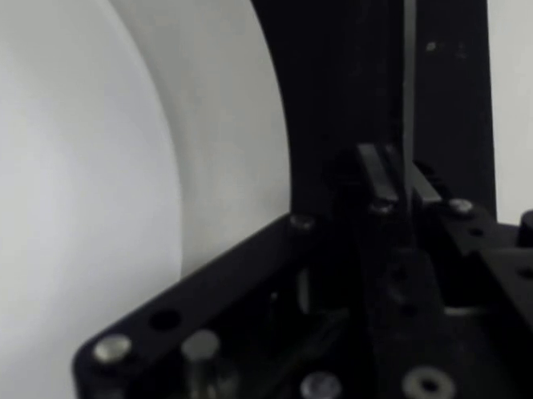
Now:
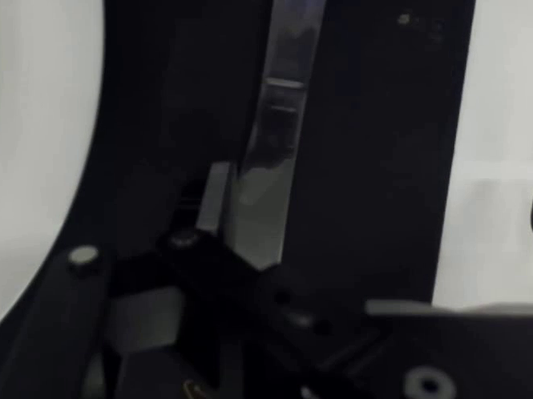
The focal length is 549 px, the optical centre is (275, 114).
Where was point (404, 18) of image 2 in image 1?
[431, 45]
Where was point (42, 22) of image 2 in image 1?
[130, 136]
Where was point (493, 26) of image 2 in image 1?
[507, 32]
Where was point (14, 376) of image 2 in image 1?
on the gripper
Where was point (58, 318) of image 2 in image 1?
on the gripper
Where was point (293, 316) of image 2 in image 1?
on the gripper
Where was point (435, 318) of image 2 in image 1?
on the gripper
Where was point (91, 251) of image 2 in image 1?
on the gripper
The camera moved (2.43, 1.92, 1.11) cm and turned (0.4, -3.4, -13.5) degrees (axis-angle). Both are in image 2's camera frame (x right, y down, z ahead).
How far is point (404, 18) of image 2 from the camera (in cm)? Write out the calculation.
In image 1: (431, 45)
Lens distortion: small
Without the rotation = (431, 45) rotated by (-0.4, 3.4, 13.5) degrees = (478, 90)
Shift in x = 478 − 404 = 74 px
Pixels from centre = 478 − 275 = 203 px
Depth = (focal length × move right − pixels from centre × move ahead) / shift = (549 × 2.43 − 203 × 1.11) / 74 = (1334.07 − 225.33) / 74 = 1108.74 / 74 = 15.0 cm
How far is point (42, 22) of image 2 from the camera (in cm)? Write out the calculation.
In image 1: (130, 136)
Lens distortion: small
Without the rotation = (130, 136) rotated by (-0.4, 3.4, 13.5) degrees = (163, 109)
Shift in x = 163 − 42 = 121 px
Pixels from centre = 163 − 275 = -112 px
Depth = (focal length × move right − pixels from centre × move ahead) / shift = (549 × 2.43 − (-112) × 1.11) / 121 = (1334.07 − (-124.32)) / 121 = 1458.39 / 121 = 12.1 cm
